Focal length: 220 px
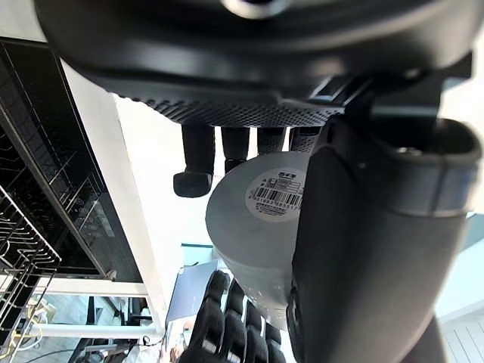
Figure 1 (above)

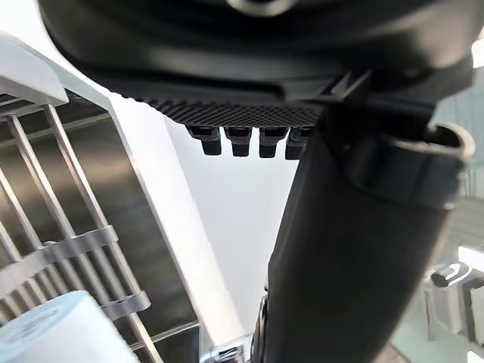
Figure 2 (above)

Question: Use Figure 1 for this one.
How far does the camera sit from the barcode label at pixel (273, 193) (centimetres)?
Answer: The camera is 10.0 cm from the barcode label at pixel (273, 193).

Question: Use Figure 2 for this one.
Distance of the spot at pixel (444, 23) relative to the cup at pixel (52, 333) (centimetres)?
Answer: Around 17.7 cm.

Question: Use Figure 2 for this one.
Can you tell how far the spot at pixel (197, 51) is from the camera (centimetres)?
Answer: Around 4.2 cm.

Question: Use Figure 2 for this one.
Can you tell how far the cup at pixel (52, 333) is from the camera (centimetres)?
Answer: Depth: 10.7 cm.

